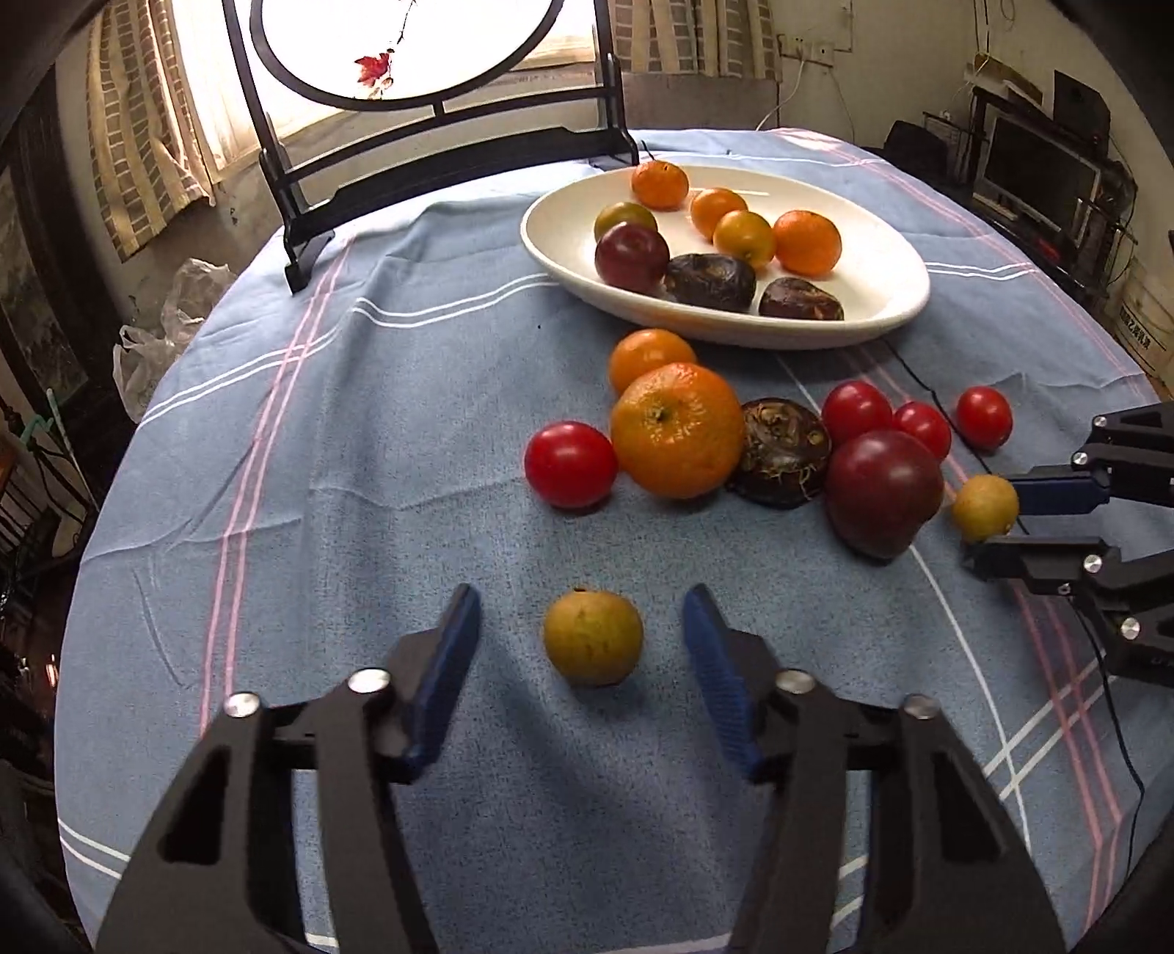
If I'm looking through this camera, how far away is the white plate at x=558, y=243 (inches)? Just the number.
9.8
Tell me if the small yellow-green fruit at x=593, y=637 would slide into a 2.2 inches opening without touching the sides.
yes
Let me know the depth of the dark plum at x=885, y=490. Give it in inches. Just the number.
4.4
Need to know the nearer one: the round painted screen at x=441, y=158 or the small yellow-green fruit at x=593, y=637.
small yellow-green fruit
